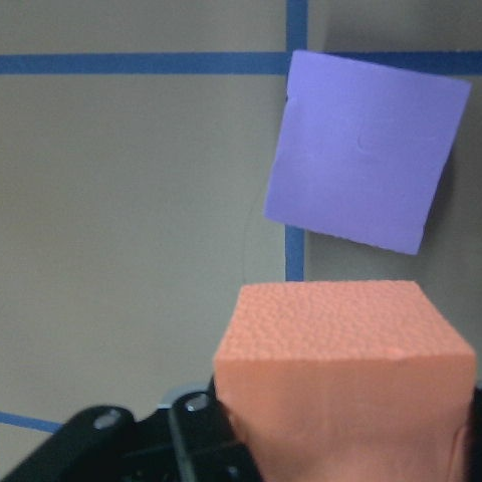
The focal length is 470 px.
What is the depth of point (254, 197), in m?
0.245
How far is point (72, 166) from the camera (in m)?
0.263
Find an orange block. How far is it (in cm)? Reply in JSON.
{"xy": [344, 379], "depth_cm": 10.4}
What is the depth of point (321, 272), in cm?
24.9
